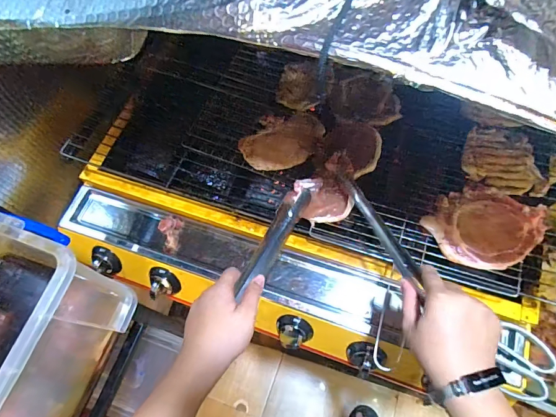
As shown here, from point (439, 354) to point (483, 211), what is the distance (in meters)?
0.27

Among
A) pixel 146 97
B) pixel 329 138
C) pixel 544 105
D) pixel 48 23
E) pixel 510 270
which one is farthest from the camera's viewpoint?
pixel 146 97

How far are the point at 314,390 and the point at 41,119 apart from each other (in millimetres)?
1109

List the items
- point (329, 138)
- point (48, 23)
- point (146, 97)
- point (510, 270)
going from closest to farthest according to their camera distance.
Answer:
point (48, 23)
point (510, 270)
point (329, 138)
point (146, 97)

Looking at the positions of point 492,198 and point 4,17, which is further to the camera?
point 492,198

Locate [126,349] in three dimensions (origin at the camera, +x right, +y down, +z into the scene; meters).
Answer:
(-0.270, 0.251, 0.671)

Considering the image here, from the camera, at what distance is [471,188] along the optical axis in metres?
0.56

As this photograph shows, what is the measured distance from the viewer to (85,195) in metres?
0.68

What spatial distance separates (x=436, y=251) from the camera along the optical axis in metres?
0.54

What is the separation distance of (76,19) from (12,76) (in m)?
0.30

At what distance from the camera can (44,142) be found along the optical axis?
0.69 meters

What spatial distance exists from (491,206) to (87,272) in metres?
0.60

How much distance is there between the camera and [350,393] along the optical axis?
49.81 inches

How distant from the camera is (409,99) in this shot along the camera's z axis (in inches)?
25.10

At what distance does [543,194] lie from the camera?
1.782 feet

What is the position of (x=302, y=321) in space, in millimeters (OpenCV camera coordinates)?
(38, 176, 582)

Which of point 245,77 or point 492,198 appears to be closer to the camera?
point 492,198

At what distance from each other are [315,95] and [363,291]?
1.118 ft

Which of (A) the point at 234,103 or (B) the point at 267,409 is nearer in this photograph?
(A) the point at 234,103

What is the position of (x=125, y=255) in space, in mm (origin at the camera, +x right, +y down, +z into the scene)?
(-271, 84, 665)

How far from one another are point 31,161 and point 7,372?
42.8 centimetres

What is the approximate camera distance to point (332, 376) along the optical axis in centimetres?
128.4

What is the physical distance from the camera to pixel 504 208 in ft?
1.76
